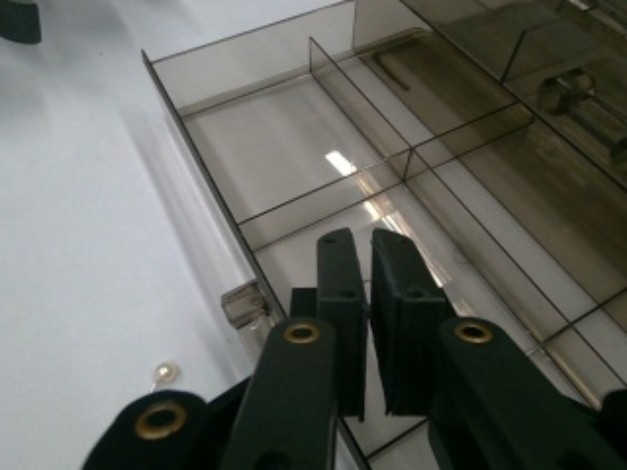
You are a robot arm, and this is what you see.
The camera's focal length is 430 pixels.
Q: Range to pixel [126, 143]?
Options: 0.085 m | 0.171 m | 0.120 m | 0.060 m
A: 0.171 m
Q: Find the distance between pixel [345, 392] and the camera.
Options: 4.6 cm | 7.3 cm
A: 7.3 cm
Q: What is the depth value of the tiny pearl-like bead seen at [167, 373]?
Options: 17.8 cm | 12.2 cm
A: 12.2 cm
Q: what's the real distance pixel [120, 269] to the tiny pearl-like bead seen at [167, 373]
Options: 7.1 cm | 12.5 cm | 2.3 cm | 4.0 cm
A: 4.0 cm
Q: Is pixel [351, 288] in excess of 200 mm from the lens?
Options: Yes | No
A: No
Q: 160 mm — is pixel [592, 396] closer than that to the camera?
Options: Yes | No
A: Yes
